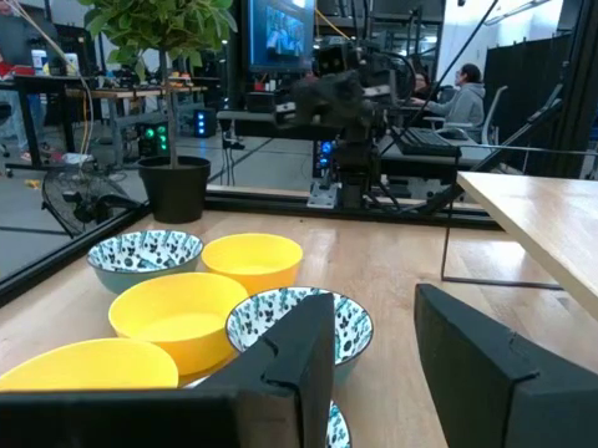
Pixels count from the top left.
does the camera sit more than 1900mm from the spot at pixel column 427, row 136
No
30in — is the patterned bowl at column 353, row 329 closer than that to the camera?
Yes
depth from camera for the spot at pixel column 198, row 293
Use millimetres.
Roughly 396mm from the viewpoint.
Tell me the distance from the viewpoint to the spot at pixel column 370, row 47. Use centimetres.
60cm.
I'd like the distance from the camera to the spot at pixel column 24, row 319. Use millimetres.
The camera is 427mm from the spot at pixel column 24, row 319.
